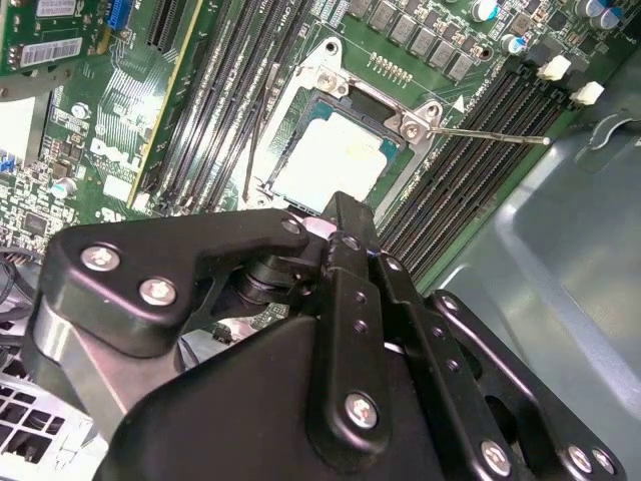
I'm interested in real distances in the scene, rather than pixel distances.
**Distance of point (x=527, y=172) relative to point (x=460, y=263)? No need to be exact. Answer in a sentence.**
The direct distance between point (x=460, y=263) and point (x=527, y=172) works out to 6 cm.

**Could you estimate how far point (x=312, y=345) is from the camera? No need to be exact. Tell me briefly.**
The depth at point (x=312, y=345) is 8 cm.

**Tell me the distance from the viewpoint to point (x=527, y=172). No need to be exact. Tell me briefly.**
The depth of point (x=527, y=172) is 21 cm.

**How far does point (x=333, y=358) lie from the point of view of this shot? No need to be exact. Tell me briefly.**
Point (x=333, y=358) lies at roughly 7 cm from the camera.

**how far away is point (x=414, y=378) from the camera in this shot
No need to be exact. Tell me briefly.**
Measured from the camera, point (x=414, y=378) is 9 cm away.

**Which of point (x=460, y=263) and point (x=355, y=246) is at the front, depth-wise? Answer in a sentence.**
Of point (x=460, y=263) and point (x=355, y=246), the one in front from the camera's view is point (x=355, y=246).

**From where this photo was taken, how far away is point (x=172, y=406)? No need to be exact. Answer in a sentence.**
From the viewpoint of this photo, point (x=172, y=406) is 6 cm away.

